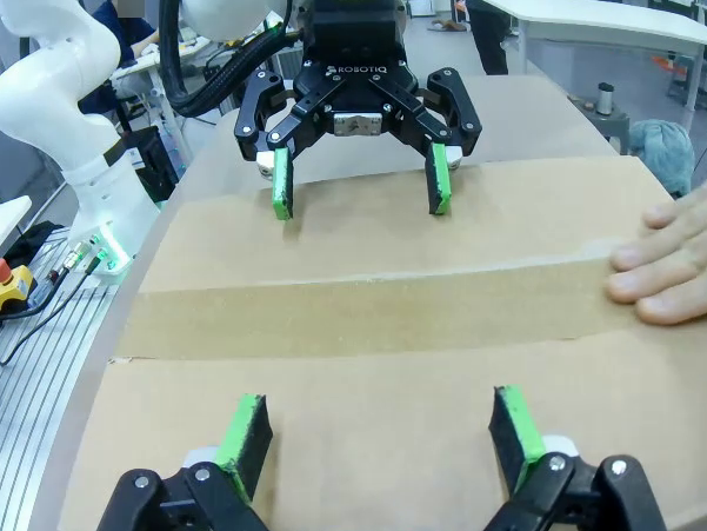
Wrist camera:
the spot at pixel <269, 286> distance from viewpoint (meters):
0.217
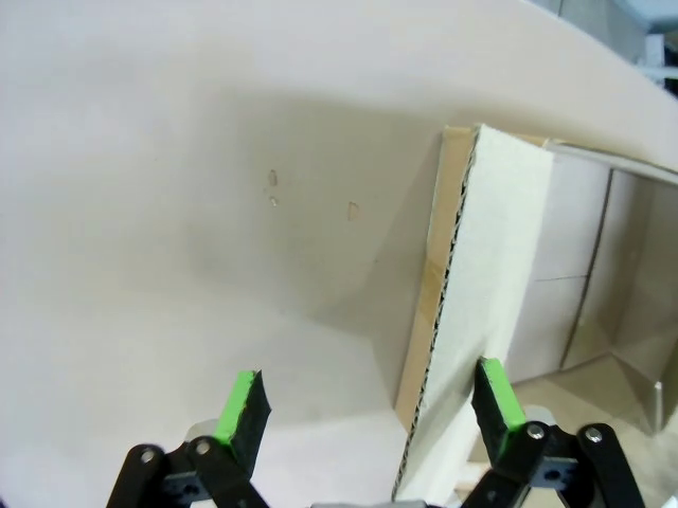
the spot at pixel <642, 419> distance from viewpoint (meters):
0.311
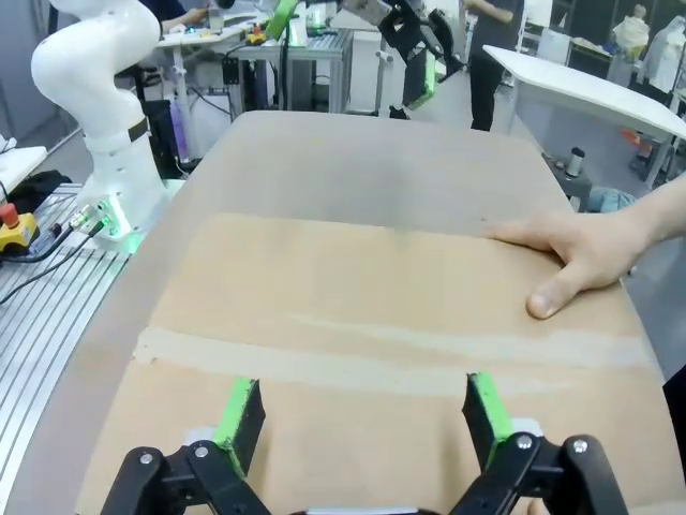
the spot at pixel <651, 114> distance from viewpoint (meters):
1.272
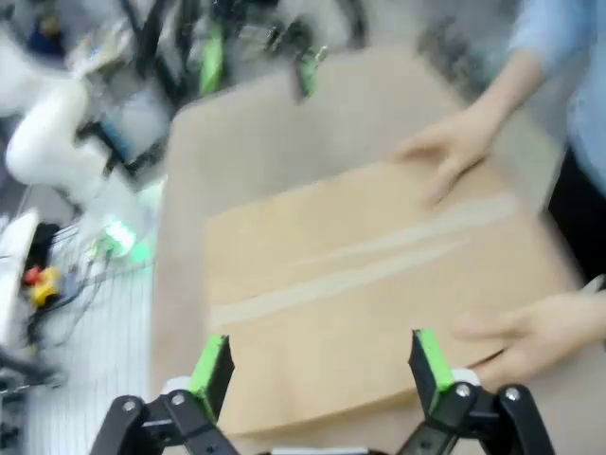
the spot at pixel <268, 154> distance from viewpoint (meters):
0.614
